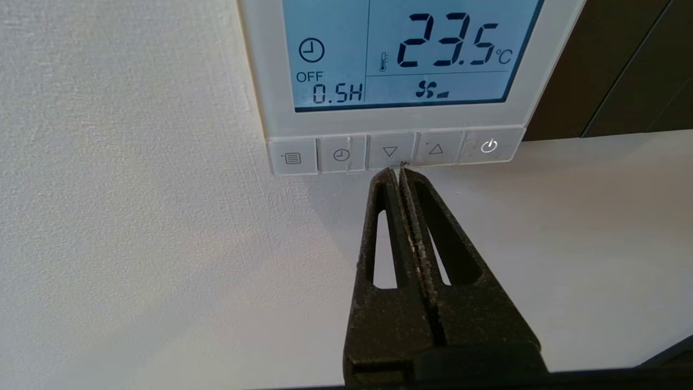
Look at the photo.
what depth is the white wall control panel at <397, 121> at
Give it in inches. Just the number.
4.1
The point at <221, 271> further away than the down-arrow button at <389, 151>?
Yes
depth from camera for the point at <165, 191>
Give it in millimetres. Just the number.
136
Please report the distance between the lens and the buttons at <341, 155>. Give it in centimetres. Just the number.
11.0
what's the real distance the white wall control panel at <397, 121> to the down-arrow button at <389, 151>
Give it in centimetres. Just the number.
1.1
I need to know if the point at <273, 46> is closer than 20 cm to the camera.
Yes
